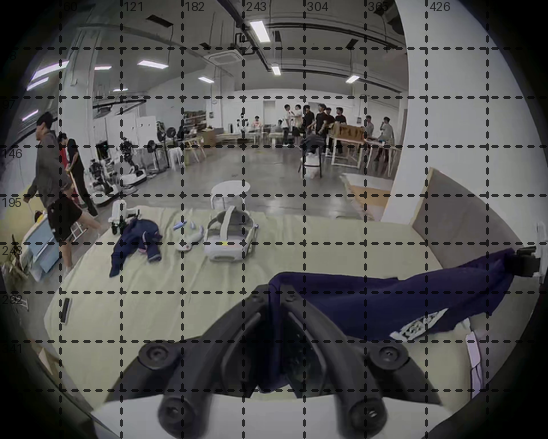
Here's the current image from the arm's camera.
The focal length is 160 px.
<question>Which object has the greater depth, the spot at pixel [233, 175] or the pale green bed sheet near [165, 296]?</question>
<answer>the spot at pixel [233, 175]</answer>
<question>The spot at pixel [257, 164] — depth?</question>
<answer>359.0 cm</answer>
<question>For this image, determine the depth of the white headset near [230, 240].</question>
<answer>56.3 cm</answer>
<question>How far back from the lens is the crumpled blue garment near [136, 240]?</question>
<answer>57.6 cm</answer>
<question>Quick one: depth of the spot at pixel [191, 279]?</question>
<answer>49.4 cm</answer>
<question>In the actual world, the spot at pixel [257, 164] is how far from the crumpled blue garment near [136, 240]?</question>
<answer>332.8 cm</answer>
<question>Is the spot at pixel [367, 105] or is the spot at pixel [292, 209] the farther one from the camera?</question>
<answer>the spot at pixel [367, 105]</answer>
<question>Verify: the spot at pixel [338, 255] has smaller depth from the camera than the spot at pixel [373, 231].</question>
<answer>yes</answer>
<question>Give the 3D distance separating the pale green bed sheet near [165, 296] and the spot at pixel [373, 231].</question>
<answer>94.9 cm</answer>
